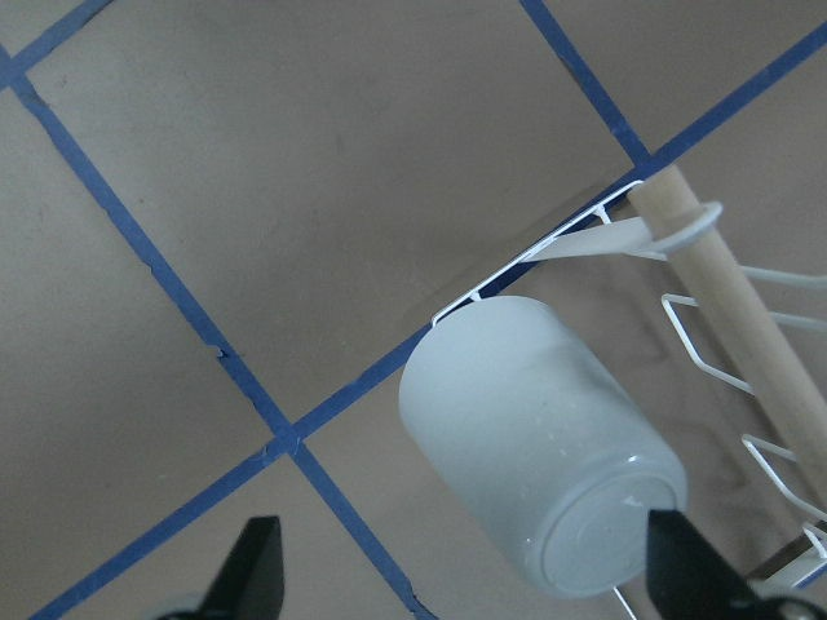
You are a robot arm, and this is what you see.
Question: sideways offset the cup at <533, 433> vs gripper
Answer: 22 millimetres to the right

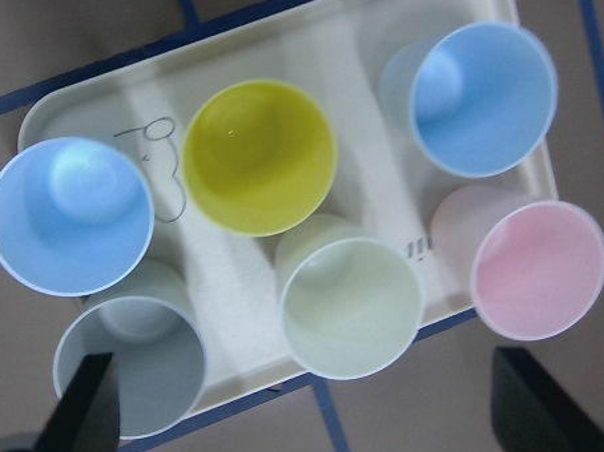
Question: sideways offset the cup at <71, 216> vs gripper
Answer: 122 millimetres to the left

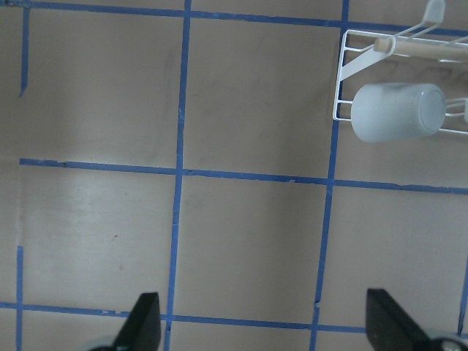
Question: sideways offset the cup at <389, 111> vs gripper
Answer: 163 millimetres to the right

